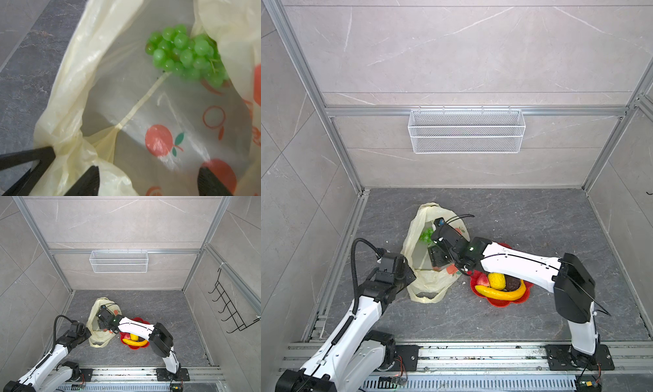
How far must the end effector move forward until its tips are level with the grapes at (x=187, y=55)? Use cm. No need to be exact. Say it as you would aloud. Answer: thirteen centimetres
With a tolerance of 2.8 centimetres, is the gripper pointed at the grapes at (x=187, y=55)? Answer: no
